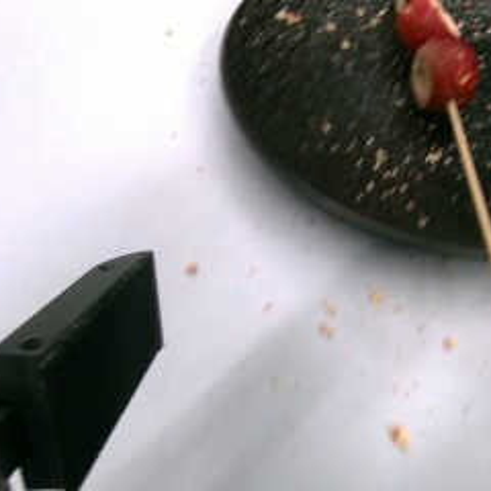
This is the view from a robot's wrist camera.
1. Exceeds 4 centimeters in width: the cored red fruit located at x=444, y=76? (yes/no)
No.
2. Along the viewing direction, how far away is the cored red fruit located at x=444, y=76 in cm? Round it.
18 centimeters.
